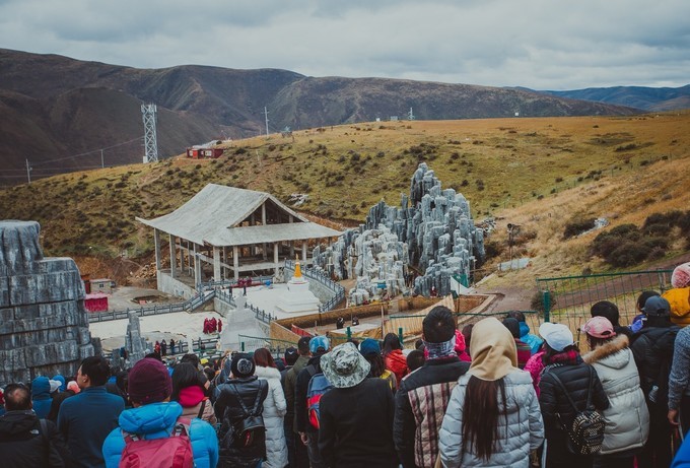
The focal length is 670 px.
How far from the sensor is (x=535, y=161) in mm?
66625

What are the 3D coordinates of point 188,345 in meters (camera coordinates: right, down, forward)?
(-6.26, 4.46, 26.89)

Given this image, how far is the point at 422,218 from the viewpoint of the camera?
39312 millimetres

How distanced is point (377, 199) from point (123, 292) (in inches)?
1013

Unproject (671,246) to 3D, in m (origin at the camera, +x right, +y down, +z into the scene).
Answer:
(10.84, 0.40, 22.36)

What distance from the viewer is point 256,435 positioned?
6.18m

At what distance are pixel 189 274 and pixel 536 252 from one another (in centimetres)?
2677

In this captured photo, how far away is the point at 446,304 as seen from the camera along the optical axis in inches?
866

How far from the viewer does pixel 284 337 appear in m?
24.3

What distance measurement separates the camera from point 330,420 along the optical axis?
16.7 feet

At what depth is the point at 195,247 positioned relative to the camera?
44.2 meters

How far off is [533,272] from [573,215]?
10208 mm

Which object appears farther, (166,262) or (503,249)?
(166,262)

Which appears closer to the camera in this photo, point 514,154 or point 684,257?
point 684,257

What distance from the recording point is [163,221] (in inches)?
1964

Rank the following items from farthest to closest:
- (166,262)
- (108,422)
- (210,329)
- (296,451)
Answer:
(166,262)
(210,329)
(296,451)
(108,422)

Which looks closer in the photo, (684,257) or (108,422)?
(108,422)

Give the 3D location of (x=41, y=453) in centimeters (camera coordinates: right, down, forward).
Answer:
(-238, 172, 528)

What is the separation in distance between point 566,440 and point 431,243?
30.6 metres

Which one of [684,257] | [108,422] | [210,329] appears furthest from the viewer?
[210,329]

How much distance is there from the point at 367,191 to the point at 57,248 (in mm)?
31247

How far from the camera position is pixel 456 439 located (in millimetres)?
4512

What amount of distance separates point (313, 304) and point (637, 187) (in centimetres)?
1964
